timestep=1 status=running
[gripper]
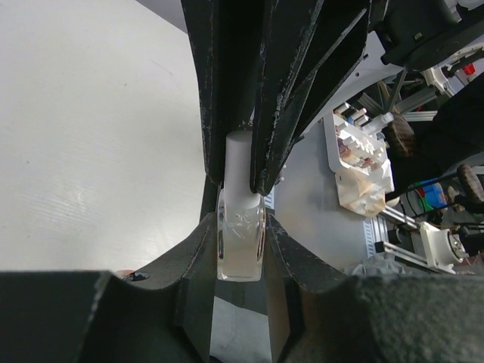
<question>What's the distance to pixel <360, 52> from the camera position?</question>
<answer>roughly 13.0cm</answer>
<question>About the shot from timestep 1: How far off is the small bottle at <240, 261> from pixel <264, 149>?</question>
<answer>roughly 5.0cm</answer>
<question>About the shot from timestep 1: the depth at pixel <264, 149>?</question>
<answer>roughly 10.9cm</answer>
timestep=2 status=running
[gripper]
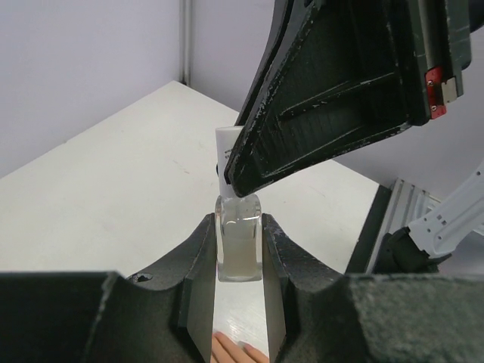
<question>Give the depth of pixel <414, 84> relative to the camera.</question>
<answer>roughly 11.7cm</answer>
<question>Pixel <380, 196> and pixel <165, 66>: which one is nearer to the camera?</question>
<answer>pixel <380, 196></answer>
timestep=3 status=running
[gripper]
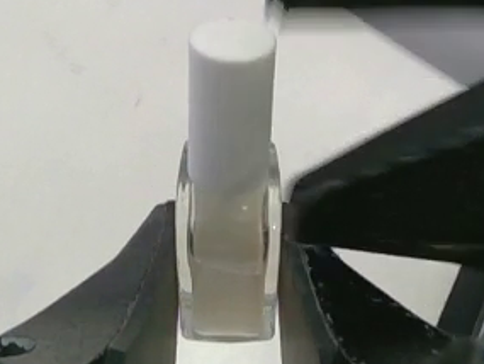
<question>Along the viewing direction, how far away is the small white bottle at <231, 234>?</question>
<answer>roughly 12.8cm</answer>
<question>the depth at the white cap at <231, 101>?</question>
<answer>roughly 11.7cm</answer>
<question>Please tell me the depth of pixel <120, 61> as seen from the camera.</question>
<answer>roughly 66.2cm</answer>
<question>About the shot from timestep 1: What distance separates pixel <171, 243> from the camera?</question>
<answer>roughly 46.6cm</answer>
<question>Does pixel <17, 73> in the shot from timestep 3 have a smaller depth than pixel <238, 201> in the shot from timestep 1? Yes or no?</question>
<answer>no</answer>
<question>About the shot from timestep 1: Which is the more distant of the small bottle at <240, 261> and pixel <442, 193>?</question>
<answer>pixel <442, 193></answer>
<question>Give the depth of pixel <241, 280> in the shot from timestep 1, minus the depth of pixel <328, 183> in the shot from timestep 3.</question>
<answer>2.4cm</answer>
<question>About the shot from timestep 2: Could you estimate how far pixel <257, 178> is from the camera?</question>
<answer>roughly 13.0cm</answer>
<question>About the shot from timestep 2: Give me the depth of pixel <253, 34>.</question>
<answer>roughly 78.3cm</answer>
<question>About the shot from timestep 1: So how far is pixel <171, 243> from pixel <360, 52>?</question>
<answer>roughly 40.2cm</answer>
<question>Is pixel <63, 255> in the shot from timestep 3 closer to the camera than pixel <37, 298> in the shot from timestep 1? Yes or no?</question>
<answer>no</answer>
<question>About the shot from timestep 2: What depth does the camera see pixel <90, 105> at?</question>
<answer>roughly 72.6cm</answer>
